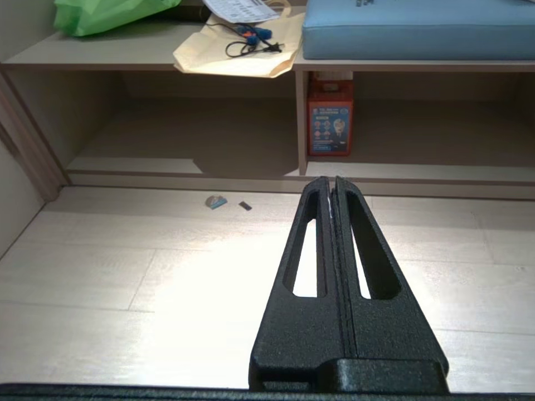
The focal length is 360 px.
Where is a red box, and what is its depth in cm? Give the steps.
Position in the image: (331, 93)
Edge pixels: (330, 81), (330, 155)
Span in pixels = 155 - 81 = 74 px
True span: about 22.8 cm
Distance = focal length * true span / span in pixels = 360 * 22.8 / 74 = 110.9 cm
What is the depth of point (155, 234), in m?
1.042
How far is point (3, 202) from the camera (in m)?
0.992
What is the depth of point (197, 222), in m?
1.072
